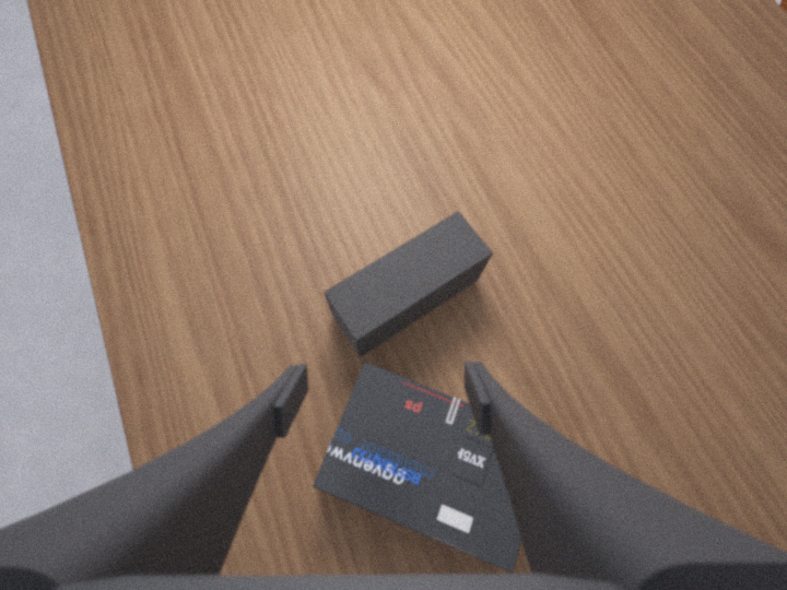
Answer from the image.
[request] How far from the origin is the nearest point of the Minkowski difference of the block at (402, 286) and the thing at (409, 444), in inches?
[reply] 0.6 inches
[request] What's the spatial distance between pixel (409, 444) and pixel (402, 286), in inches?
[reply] 5.0 inches
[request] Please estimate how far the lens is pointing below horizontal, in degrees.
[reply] 70 deg
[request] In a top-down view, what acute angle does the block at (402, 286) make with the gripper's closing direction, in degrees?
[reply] 34 deg
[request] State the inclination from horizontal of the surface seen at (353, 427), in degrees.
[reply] 0 deg
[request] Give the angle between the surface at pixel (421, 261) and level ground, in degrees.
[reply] 0 deg
